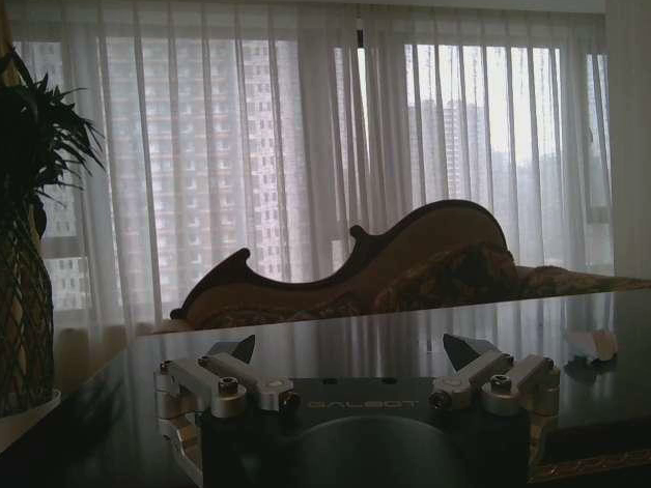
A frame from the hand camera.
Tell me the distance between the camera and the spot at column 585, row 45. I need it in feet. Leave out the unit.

9.4

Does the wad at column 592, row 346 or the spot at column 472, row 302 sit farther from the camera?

spot at column 472, row 302

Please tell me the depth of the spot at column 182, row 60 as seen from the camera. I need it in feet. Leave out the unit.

7.8

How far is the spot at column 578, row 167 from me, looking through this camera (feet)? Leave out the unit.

9.5

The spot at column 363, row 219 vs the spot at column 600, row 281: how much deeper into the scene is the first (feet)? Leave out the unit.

3.7

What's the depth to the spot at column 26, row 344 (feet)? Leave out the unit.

5.5

